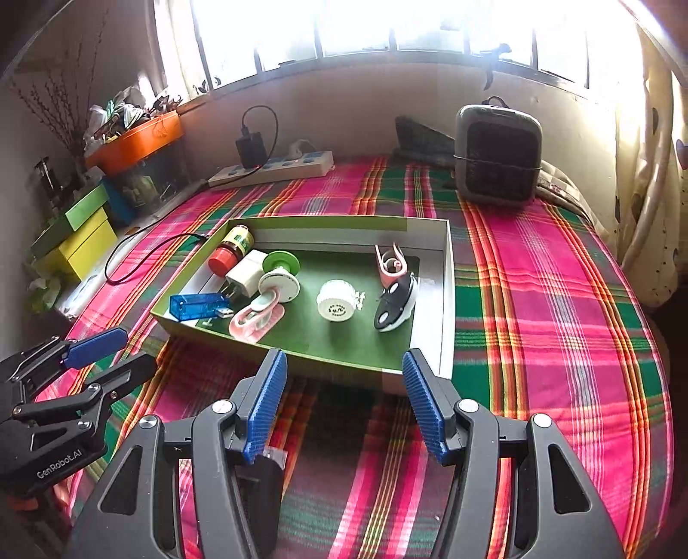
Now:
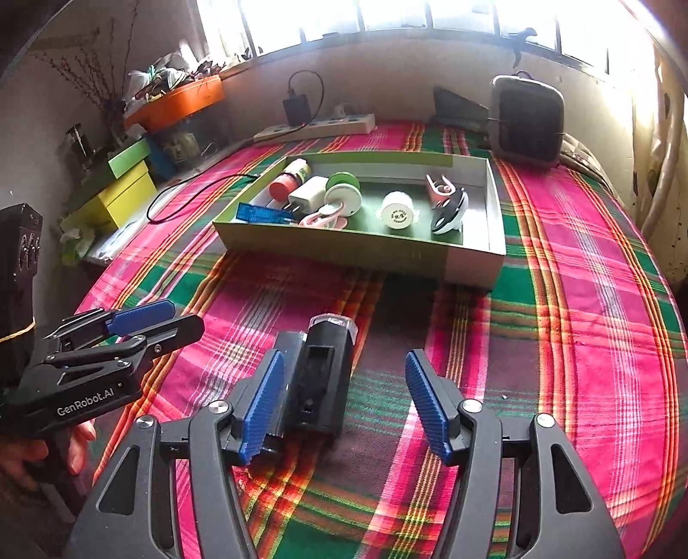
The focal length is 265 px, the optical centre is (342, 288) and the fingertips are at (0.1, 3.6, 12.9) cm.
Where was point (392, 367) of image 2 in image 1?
[322, 490]
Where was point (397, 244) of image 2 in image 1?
[325, 367]
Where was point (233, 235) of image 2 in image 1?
[169, 327]
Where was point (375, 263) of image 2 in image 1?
[308, 374]
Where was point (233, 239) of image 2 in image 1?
[171, 330]
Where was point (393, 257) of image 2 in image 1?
[325, 374]
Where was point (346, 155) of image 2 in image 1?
[290, 218]
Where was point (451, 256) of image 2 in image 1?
[386, 379]
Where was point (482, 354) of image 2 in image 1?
[418, 476]
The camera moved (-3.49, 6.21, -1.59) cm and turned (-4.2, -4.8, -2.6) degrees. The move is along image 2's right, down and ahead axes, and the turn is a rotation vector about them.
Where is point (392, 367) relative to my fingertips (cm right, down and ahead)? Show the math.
In image 1: (322, 490)
Lens distortion: too large to triangulate
Estimated depth ≈ 14.6 cm
Right of the camera ≈ 2.9 cm
Down from the camera ≈ 4.5 cm
Offset = (right, down, depth) − fingertips = (2.9, 4.5, 14.6) − (0.1, 3.6, 12.9) = (2.8, 0.9, 1.7) cm
Is that point where the fingertips would close? maybe
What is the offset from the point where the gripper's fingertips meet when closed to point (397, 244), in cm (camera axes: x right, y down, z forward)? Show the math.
In image 1: (325, 367)
Lens distortion: small
Corrected for the turn = (325, 367) rotated by (4.2, 4.8, 2.6) degrees = (344, 346)
Parallax in y = 346 − 244 = 102 px
Pixels from centre = 346 − 288 = 58 px
Depth = (focal length × move down − pixels from centre × move ahead) ÷ parallax = (265 × 6.21 − 58 × (-1.59)) ÷ 102 = (1645.65 − (-92.22)) ÷ 102 = 1737.87 ÷ 102 = 17.0 cm
Right of the camera = (x − centre x) × depth ÷ focal length = (397 − 342) × 17.0 ÷ 265 = 3.5 cm
Down from the camera = (y − centre y) × depth ÷ focal length = (244 − 288) × 17.0 ÷ 265 = -2.8 cm
Offset = (right, down, depth) − fingertips = (3.5, -2.8, 17.0) − (0.1, 3.6, 12.9) = (3.4, -6.4, 4.1) cm
Is that point where the fingertips would close? no
